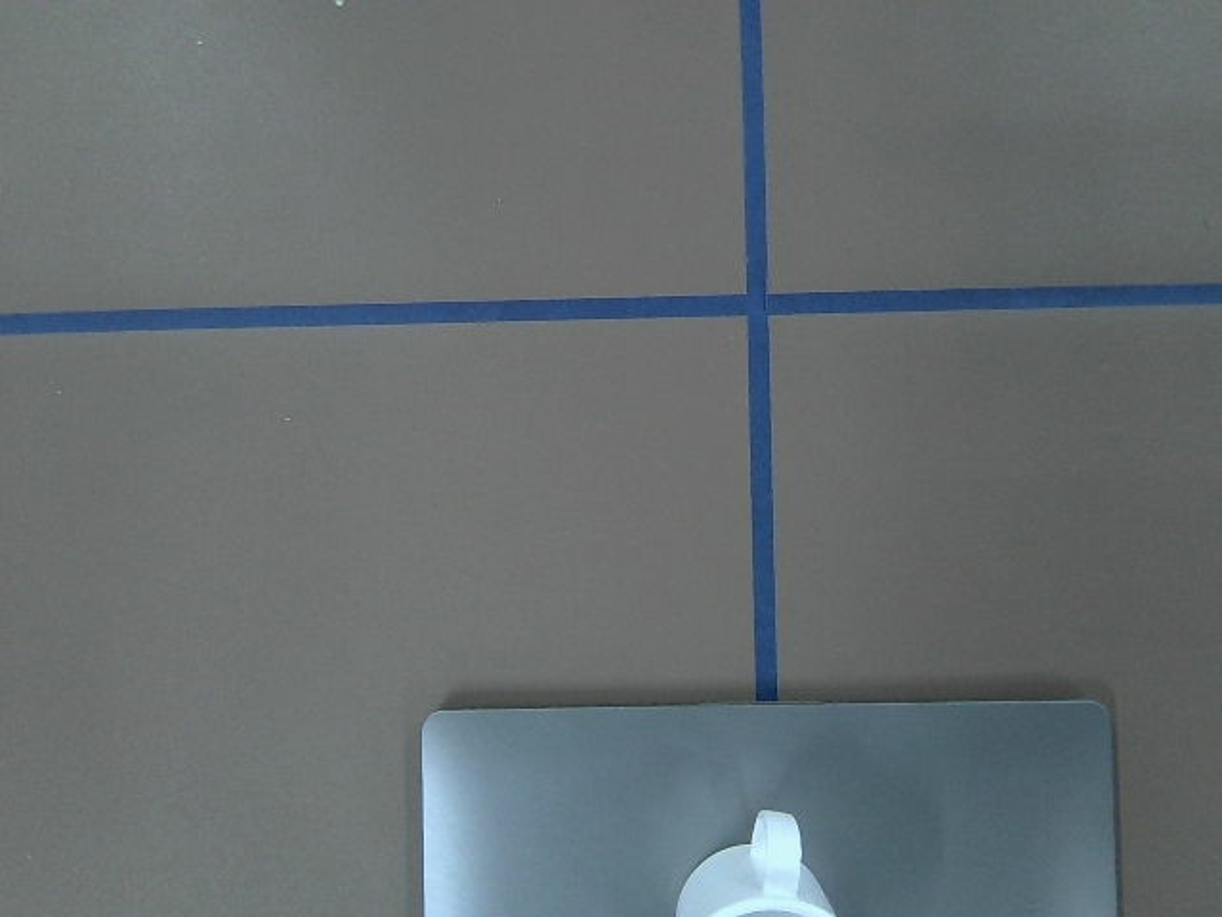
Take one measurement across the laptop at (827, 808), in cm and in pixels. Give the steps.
Real size ~ 31.0 cm
Opposite edges: (421, 808), (1116, 808)
Size in pixels = 1116 - 421 = 695 px
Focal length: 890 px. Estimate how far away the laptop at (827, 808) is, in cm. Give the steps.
Depth = focal length * real size / size in pixels = 890 * 31.0 / 695 = 39.7 cm
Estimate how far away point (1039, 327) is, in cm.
40.9
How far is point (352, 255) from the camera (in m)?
0.42
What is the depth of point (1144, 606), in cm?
40.2
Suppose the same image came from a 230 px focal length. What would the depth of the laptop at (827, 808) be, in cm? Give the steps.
Depth = focal length * real size / size in pixels = 230 * 31.0 / 695 = 10.3 cm
